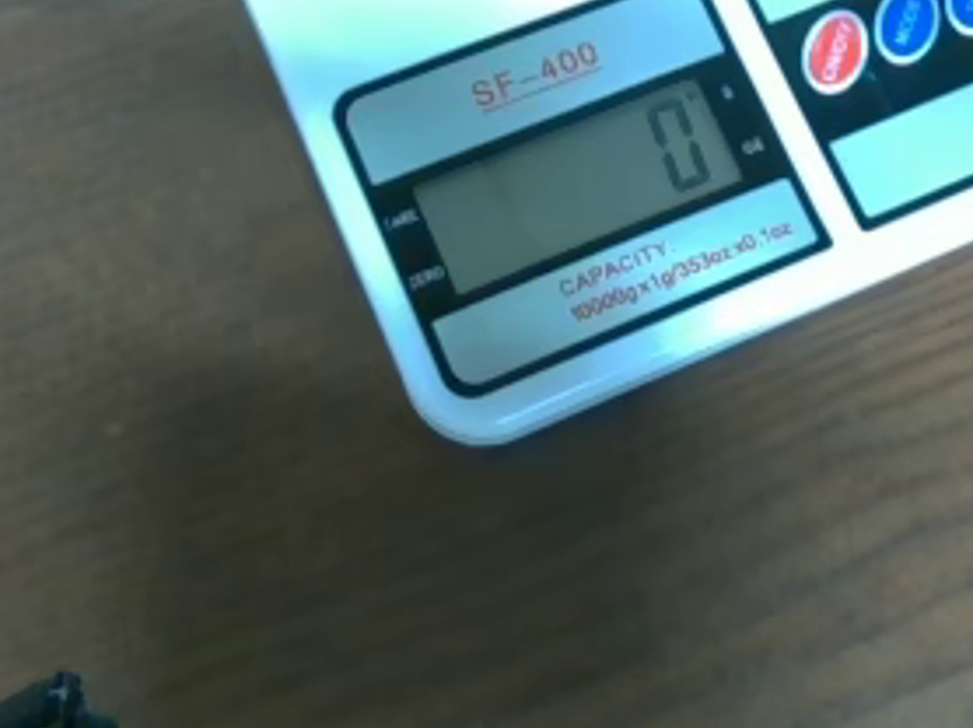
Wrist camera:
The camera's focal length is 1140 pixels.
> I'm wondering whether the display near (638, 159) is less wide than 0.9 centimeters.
No.
